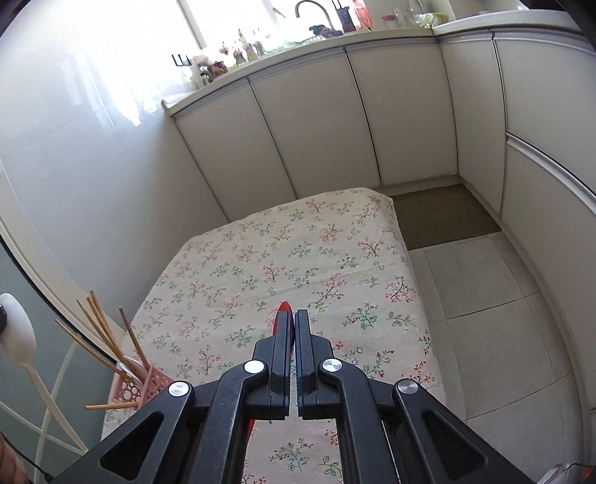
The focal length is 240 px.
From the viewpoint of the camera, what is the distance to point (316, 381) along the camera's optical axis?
7.5 centimetres

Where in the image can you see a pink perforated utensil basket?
(143,388)

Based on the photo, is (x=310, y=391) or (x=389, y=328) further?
(x=389, y=328)

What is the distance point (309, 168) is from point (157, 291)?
2.623ft

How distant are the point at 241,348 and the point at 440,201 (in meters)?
1.048

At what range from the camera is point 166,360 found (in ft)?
1.258

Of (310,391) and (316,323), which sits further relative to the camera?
(316,323)

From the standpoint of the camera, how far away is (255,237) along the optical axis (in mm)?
615

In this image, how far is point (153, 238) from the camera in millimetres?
772

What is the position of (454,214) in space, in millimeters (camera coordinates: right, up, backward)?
(677, 126, -891)

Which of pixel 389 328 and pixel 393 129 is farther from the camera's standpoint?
pixel 393 129

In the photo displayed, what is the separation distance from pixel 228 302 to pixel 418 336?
356 millimetres

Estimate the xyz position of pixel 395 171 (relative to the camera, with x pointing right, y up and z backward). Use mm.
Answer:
(443, 324, -1023)

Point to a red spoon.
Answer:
(285, 305)

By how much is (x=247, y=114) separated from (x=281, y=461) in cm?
110.1

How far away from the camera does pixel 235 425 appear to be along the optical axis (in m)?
0.050

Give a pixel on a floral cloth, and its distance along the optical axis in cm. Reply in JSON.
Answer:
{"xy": [300, 265], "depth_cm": 48.1}

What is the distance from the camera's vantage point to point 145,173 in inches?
30.09

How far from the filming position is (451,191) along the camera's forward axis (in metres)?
1.015

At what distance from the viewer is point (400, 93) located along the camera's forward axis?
0.793 m
